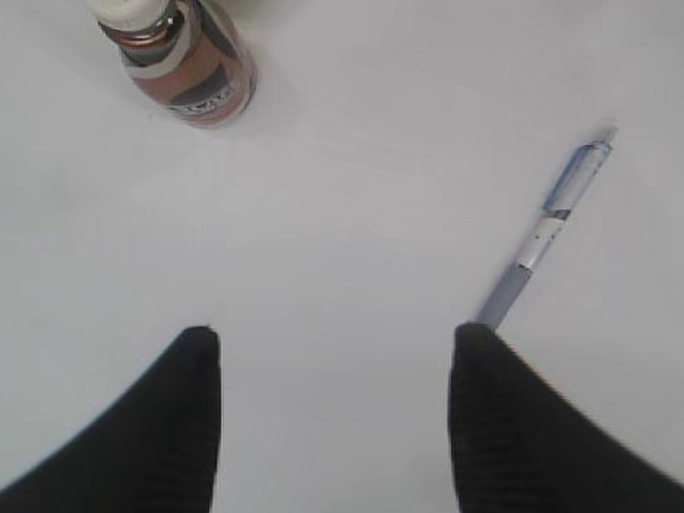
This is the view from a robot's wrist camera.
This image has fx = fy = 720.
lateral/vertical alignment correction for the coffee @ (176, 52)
You'd go 2.6 inches to the left and 0.6 inches up.
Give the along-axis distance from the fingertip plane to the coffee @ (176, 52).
The coffee @ (176, 52) is 8.3 inches ahead.
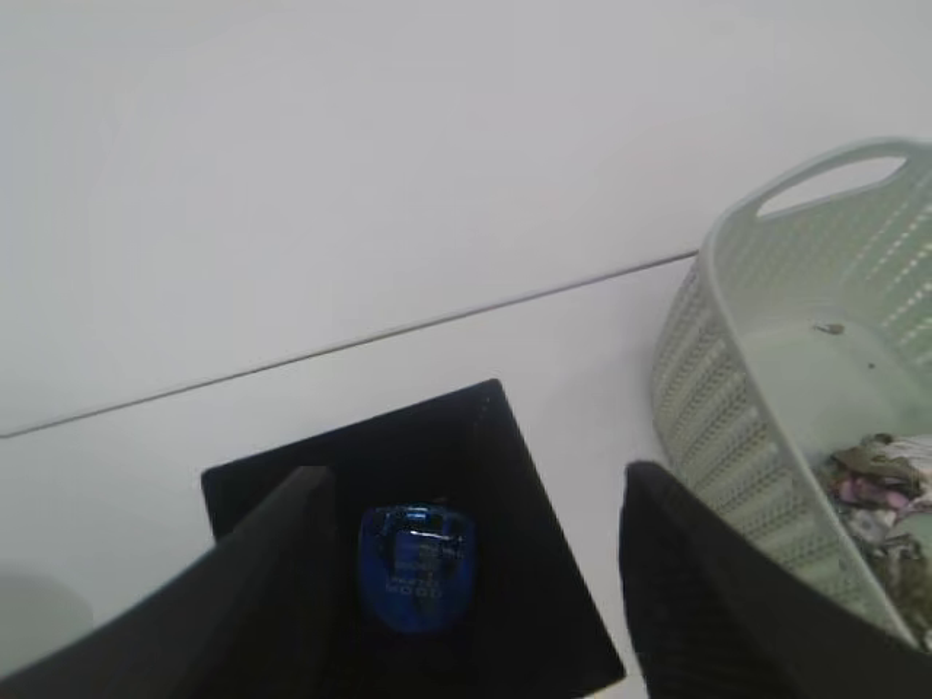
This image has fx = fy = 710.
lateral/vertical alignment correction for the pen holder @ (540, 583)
You'd go 0.6 inches to the right and 1.5 inches down.
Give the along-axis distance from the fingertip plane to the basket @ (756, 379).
The basket @ (756, 379) is 3.2 inches ahead.
